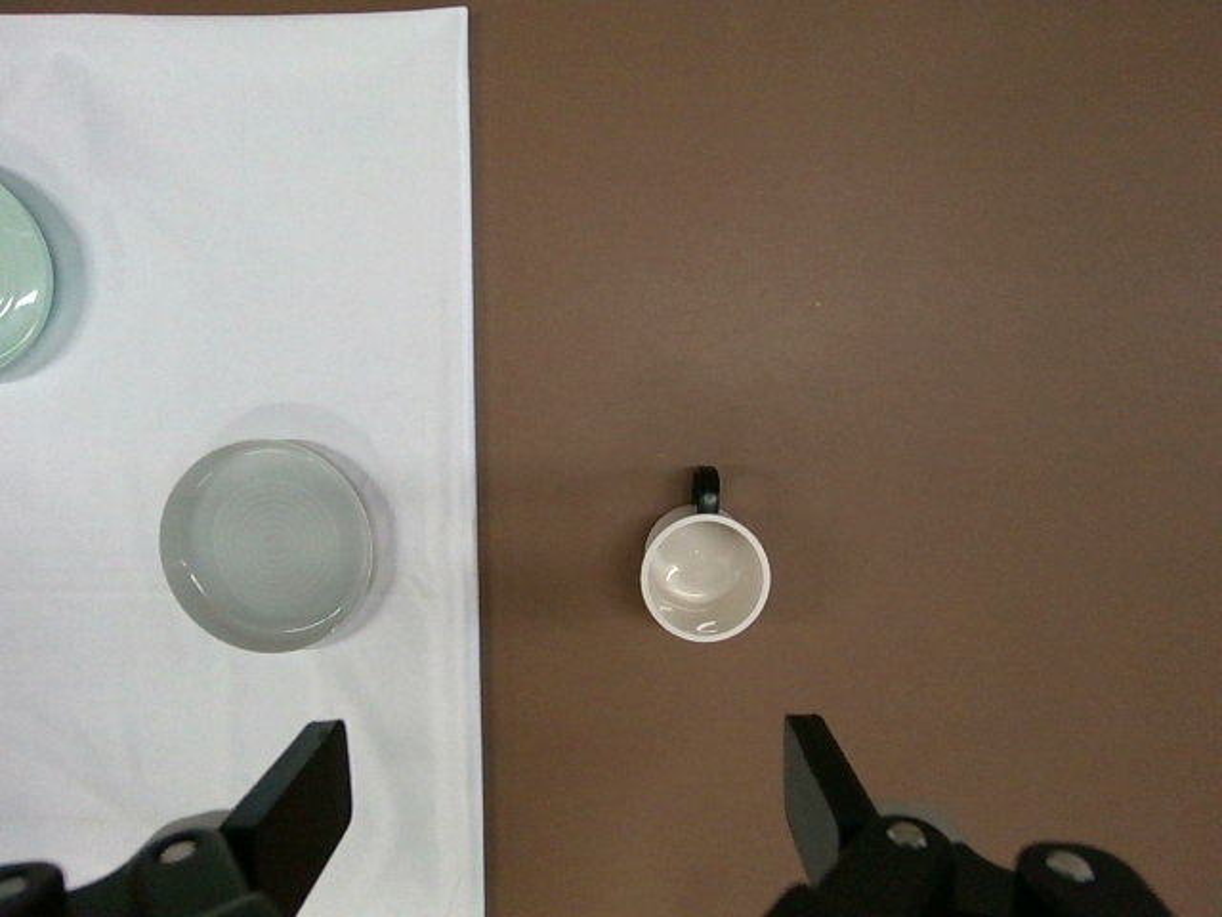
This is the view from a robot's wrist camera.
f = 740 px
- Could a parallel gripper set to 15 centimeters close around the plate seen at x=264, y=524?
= no
